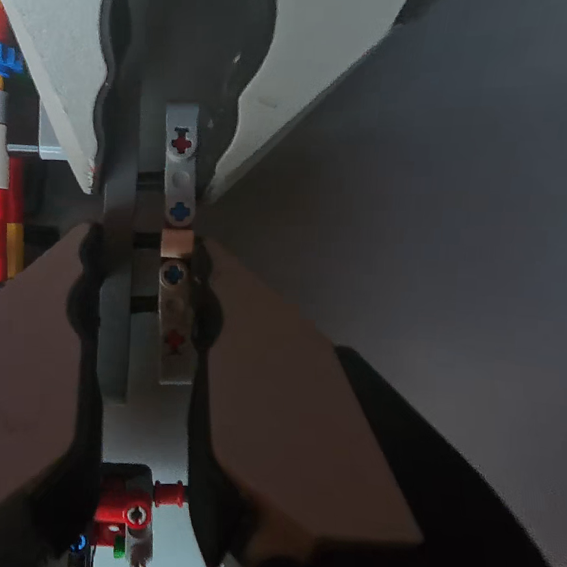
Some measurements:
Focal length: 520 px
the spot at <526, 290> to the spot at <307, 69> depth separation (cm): 6.8
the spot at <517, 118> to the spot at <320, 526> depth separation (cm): 9.8
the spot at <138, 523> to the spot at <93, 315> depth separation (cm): 2.2
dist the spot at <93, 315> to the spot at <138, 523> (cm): 6.0
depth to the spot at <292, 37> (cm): 9.6
